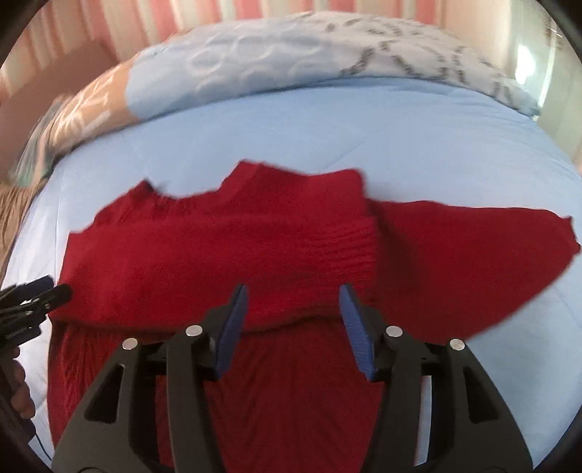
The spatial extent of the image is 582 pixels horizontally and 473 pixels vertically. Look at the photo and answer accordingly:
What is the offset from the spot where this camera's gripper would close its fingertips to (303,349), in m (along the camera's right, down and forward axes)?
(0.007, 0.043, 0.009)

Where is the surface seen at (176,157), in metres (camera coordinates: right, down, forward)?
(-0.175, -0.114, 0.298)

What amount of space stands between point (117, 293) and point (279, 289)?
164 mm

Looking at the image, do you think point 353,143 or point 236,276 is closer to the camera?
point 236,276

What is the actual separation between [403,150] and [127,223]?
0.355 m

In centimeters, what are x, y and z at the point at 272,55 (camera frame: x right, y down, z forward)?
(-3.7, -34.1, 33.5)

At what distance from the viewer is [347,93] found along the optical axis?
0.354 m

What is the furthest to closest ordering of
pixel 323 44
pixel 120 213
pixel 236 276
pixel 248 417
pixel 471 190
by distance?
pixel 323 44 → pixel 120 213 → pixel 471 190 → pixel 236 276 → pixel 248 417

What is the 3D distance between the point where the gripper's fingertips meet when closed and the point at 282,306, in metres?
0.029

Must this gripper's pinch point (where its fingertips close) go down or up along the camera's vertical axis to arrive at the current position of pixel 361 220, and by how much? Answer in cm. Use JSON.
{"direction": "up", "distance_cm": 4.6}

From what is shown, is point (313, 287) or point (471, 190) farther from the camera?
point (471, 190)

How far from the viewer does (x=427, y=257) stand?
165 mm

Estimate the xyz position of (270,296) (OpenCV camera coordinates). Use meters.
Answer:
(-0.015, 0.046, 0.157)

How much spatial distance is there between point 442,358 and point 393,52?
1.662ft

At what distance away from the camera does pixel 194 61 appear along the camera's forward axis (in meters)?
0.343

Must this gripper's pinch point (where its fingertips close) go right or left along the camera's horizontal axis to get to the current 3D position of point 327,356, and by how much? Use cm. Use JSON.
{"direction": "right", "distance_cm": 2.4}

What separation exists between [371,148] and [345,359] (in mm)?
238

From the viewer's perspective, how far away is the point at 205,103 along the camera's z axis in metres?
0.404

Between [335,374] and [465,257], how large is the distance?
152 millimetres

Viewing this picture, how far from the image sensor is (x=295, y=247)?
0.173 metres

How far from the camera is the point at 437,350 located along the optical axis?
6.7 centimetres

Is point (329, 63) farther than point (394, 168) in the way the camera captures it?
Yes

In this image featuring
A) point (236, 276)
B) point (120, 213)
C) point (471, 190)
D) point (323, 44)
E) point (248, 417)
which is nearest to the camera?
point (248, 417)

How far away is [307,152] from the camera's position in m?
0.261

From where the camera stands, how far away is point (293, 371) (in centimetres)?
13.1

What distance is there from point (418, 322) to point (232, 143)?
0.993ft

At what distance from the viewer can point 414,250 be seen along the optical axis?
17.0 cm
